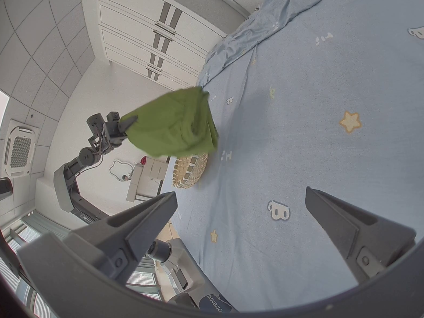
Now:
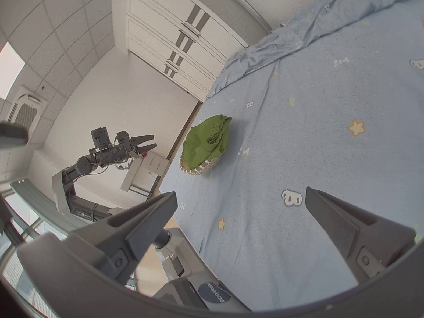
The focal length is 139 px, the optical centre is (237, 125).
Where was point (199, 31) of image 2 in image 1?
[174, 28]
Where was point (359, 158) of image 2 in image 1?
[355, 162]
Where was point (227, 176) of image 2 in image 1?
[214, 184]
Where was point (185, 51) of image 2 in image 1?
[163, 51]
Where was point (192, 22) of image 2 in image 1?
[165, 21]
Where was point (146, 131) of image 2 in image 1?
hidden
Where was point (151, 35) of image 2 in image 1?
[127, 42]
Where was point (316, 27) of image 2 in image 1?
[292, 3]
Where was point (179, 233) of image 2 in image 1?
[180, 244]
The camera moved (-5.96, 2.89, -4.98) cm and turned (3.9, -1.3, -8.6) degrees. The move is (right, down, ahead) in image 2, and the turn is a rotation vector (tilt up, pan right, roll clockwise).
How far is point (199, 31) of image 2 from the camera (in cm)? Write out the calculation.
Match in image 1: (174, 28)
Lens distortion: too large to triangulate
Estimated depth ≈ 127.0 cm
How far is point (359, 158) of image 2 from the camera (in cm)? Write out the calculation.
Match in image 1: (355, 162)
Lens distortion: too large to triangulate
Estimated depth ≈ 20.2 cm
